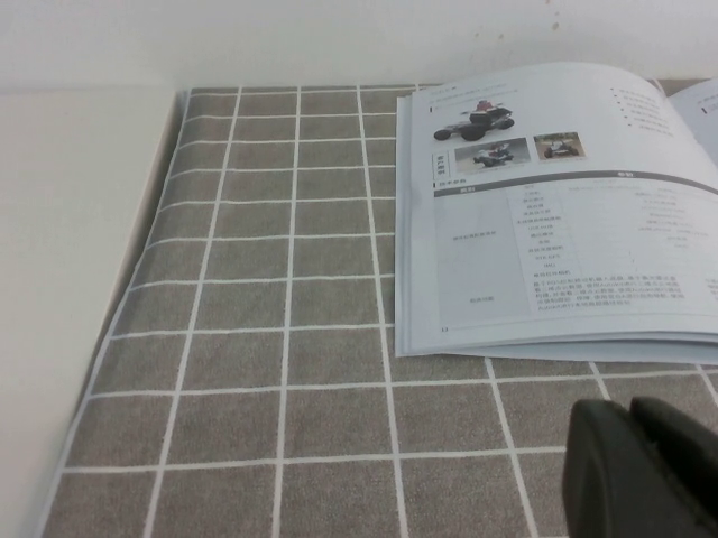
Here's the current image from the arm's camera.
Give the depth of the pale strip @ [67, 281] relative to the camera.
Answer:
Looks like 39.3 cm.
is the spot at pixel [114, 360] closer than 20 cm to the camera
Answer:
no
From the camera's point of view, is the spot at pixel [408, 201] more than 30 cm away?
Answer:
yes
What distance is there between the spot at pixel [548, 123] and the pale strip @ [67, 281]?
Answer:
Somewhere around 31.8 cm.
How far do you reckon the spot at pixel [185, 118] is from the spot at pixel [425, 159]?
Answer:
Approximately 20.3 cm.
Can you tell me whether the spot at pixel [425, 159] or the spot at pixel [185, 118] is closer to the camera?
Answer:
The spot at pixel [425, 159] is nearer the lens.
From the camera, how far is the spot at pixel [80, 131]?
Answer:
Close to 52.8 cm.
